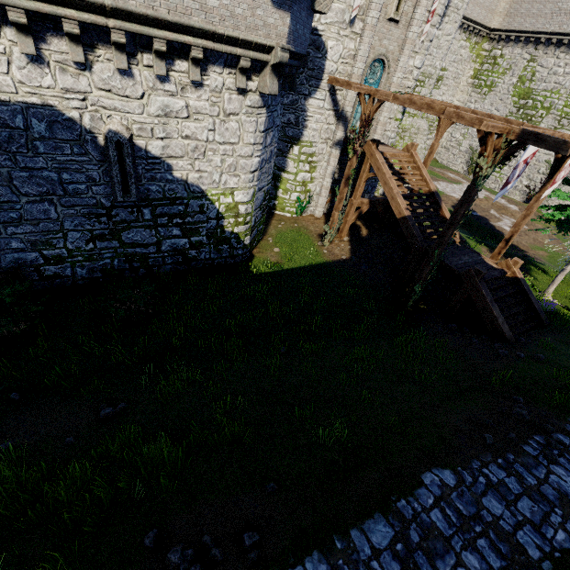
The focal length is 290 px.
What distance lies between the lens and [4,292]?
8857 millimetres

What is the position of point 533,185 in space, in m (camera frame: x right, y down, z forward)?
(26.02, -10.42, 30.97)

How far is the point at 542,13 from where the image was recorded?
91.3 feet

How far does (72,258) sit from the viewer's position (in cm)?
1058

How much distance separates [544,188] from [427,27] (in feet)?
34.7

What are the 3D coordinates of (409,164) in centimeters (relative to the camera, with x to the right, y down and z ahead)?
(682, -660, 1612)

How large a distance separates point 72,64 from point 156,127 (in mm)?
2368

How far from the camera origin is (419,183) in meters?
15.9

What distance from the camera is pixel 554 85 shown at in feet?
93.0

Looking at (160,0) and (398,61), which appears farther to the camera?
(398,61)

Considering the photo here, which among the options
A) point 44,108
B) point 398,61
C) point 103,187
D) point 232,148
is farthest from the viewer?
point 398,61

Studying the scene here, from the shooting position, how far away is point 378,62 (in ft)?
52.6

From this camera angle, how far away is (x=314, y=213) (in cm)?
2002

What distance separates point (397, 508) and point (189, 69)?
39.0 feet

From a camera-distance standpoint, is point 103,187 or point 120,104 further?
point 103,187

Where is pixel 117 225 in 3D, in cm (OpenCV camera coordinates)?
(-609, -219, 1064)

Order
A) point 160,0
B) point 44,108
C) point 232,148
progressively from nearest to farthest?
point 160,0 → point 44,108 → point 232,148

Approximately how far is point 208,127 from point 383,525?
37.9 feet

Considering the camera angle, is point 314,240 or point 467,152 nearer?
point 314,240

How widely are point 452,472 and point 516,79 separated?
41.1m

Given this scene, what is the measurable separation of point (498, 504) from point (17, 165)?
13.8m

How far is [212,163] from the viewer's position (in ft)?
35.8

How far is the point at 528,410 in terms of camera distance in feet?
23.9
